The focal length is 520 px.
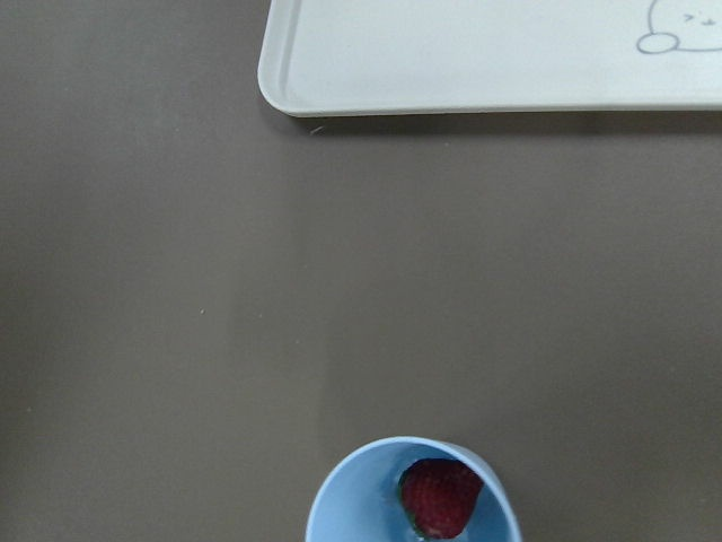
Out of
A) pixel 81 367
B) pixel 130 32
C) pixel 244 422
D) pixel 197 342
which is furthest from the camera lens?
pixel 130 32

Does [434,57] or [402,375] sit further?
[434,57]

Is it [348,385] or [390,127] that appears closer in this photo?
[348,385]

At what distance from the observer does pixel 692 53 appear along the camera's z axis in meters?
0.263

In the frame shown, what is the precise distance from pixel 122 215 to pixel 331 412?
0.202m

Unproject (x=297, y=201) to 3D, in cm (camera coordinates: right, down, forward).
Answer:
(-4.0, -4.1, 31.8)

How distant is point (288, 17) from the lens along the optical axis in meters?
0.348

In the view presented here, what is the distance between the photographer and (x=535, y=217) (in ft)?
0.890

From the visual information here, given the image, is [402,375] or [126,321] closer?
[402,375]

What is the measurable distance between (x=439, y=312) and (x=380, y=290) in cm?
3.5

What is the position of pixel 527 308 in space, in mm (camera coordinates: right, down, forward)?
(83, 20, 263)

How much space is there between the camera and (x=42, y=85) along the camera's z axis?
1.354ft

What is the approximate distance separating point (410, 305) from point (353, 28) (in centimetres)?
18.1

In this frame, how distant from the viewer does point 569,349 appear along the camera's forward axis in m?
0.253

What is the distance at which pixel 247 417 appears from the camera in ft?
0.979

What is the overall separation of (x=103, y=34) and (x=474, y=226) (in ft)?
1.079

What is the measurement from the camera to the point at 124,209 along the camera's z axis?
0.359 m

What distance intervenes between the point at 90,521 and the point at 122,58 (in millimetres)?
321

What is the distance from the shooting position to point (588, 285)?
0.257 metres

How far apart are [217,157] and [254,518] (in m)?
0.221

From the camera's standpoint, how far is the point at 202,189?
1.122ft

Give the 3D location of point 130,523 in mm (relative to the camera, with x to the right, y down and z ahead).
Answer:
(-137, 150, 308)

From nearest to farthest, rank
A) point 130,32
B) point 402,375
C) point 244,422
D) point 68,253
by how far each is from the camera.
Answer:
point 402,375 → point 244,422 → point 68,253 → point 130,32
